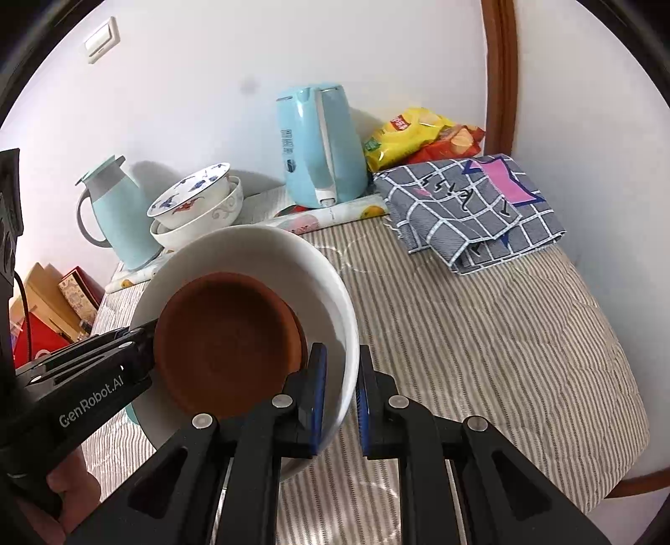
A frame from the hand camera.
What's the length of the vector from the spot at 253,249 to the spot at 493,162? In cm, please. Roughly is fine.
42 cm
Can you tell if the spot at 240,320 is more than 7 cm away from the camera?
Yes
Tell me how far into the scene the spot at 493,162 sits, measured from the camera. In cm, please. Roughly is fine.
35 cm
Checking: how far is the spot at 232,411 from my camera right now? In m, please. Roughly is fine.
0.10 m
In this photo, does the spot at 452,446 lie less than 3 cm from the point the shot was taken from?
No
